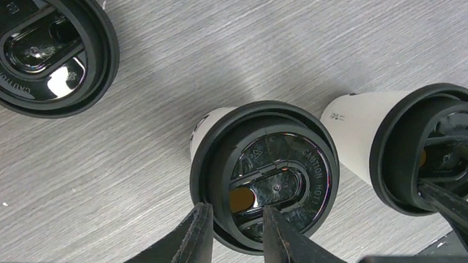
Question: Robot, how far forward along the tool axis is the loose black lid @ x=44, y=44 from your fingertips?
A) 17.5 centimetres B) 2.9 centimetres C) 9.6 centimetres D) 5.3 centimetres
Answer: C

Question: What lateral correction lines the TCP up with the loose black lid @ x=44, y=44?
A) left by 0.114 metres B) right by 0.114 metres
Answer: A

